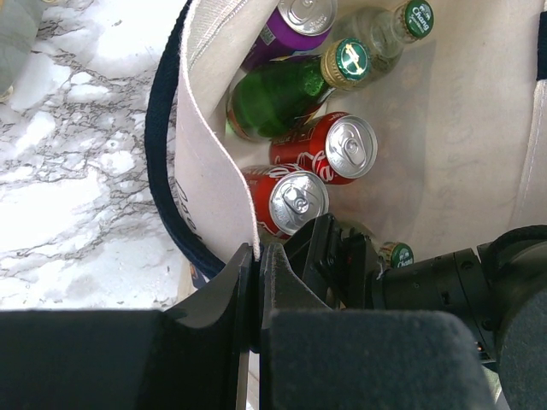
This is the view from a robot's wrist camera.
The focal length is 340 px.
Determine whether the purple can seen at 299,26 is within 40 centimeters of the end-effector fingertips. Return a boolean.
true
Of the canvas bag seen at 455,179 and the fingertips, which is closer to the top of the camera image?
the canvas bag seen at 455,179
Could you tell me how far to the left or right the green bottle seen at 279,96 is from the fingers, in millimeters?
11 right
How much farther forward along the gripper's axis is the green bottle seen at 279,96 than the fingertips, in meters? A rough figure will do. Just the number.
0.15
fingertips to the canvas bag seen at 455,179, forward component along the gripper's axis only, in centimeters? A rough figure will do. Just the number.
11
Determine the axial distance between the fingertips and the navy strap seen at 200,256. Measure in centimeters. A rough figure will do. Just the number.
1
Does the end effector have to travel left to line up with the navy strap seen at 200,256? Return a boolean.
true
